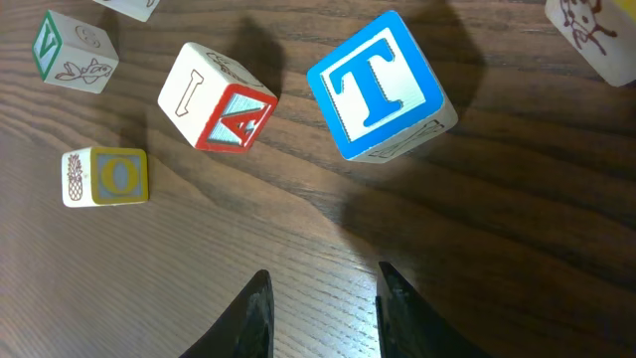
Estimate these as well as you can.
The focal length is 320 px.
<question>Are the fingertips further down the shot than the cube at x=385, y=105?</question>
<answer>Yes.</answer>
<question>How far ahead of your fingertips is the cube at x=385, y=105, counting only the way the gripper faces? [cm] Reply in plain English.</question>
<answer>Only counting the approach direction, the cube at x=385, y=105 is forward of the fingertip plane by 1 centimeter.</answer>
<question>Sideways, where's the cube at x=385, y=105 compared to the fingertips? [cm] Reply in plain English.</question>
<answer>Measured sideways from the fingers, the position of the cube at x=385, y=105 is 2 centimeters to the right.</answer>
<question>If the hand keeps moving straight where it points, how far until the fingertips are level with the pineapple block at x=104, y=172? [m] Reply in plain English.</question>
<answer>The gripper's remaining advance to be level with the pineapple block at x=104, y=172 is 0.08 meters.</answer>
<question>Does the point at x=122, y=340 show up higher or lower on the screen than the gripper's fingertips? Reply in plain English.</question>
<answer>In the photo, the point at x=122, y=340 appears lower than the gripper's fingertips.</answer>
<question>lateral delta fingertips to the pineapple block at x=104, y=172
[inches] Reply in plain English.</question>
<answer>Centering the tool tip on the pineapple block at x=104, y=172 calls for a sideways translation of 4 inches to the left.</answer>
